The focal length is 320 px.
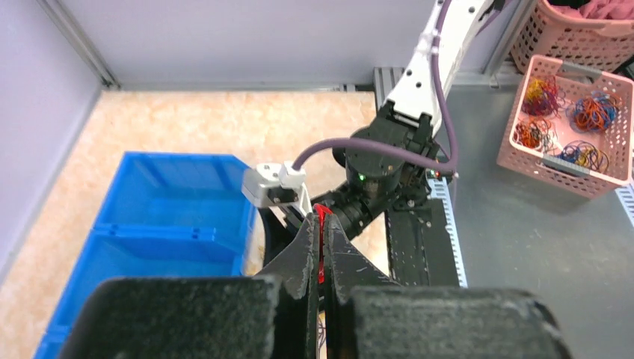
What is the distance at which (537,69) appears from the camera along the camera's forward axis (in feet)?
2.43

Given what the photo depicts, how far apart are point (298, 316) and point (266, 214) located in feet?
1.03

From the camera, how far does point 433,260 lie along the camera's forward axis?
0.59 metres

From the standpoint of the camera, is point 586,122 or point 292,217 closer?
point 292,217

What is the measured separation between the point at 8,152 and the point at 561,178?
1.08 metres

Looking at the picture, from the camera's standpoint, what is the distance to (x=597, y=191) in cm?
60.7

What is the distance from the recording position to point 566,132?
713mm

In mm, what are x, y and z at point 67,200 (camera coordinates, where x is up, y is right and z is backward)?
(-43, -535, -670)

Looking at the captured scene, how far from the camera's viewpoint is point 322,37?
762mm

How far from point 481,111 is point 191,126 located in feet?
2.28

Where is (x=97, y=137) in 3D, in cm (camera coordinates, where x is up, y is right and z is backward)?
(10.0, -53.0, -75.4)

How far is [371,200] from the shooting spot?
1.153 ft

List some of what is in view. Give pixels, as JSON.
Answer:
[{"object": "red cable", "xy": [321, 213]}]

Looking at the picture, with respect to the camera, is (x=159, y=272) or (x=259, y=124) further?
(x=259, y=124)

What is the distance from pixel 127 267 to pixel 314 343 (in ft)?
2.10

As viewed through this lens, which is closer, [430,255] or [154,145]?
[430,255]

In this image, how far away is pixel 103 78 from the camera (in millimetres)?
861

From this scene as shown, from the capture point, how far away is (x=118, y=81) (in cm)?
88.0
